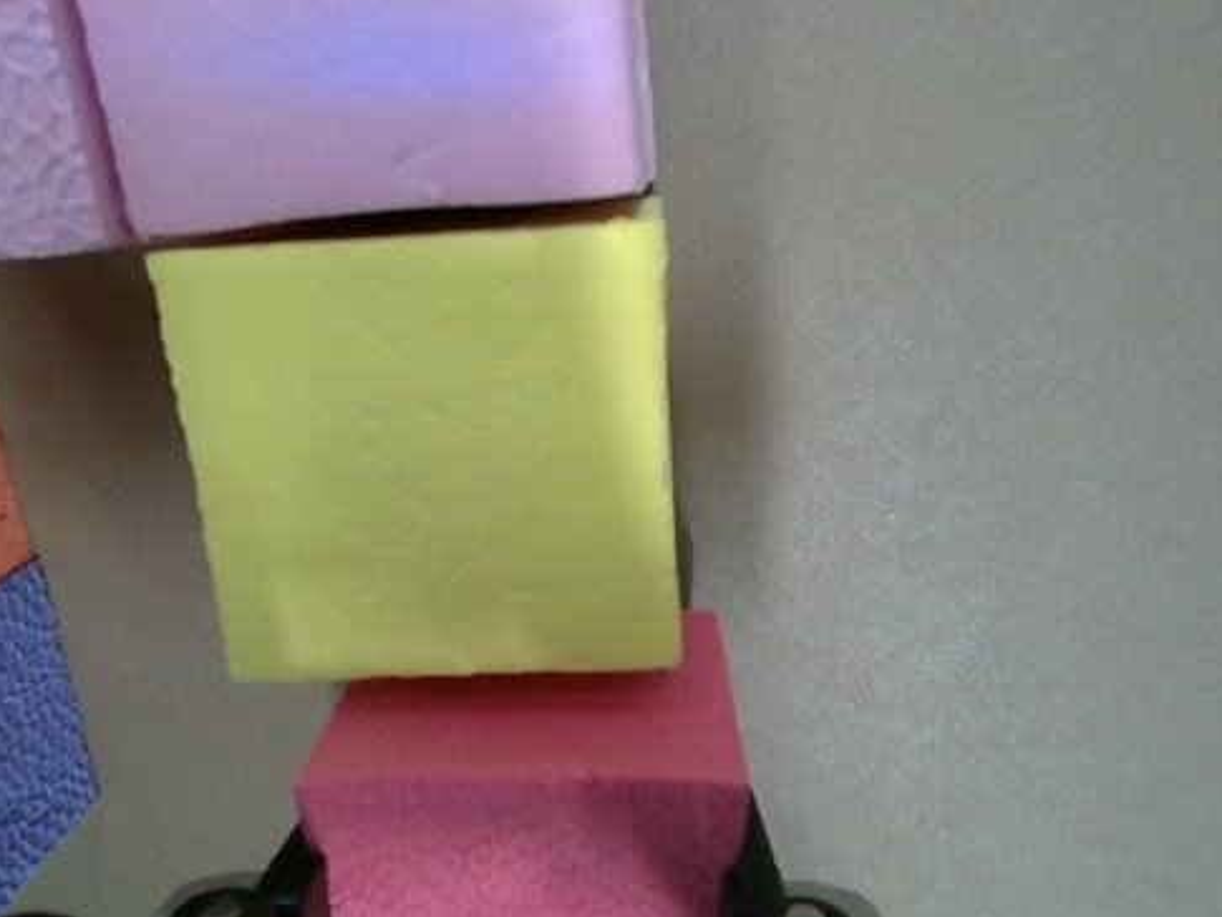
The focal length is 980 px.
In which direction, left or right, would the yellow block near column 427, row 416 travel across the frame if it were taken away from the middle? Left.
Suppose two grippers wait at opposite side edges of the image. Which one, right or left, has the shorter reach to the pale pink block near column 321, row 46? Left.
